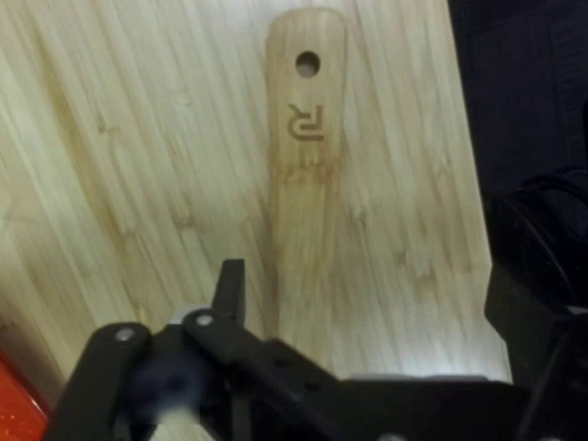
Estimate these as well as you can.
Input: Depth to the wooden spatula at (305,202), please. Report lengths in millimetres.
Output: The wooden spatula at (305,202) sits about 153 millimetres away.
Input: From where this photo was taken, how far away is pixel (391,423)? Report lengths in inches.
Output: That's 2.9 inches.
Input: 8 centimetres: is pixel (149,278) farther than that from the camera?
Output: Yep
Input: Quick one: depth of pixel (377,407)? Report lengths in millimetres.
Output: Somewhere near 77 millimetres.
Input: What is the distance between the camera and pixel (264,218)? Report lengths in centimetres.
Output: That's 16.2 centimetres.
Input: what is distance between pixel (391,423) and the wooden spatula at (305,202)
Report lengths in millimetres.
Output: Roughly 89 millimetres in a straight line.
